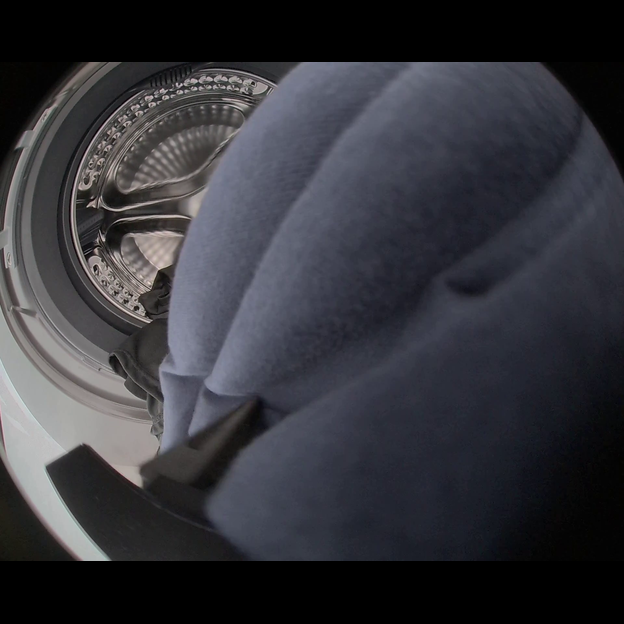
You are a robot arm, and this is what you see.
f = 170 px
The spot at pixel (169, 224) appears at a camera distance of twenty-five centimetres.
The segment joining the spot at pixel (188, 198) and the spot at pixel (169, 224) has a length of seven centimetres.
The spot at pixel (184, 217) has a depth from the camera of twenty-six centimetres.
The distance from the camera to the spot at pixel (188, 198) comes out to twenty-four centimetres.
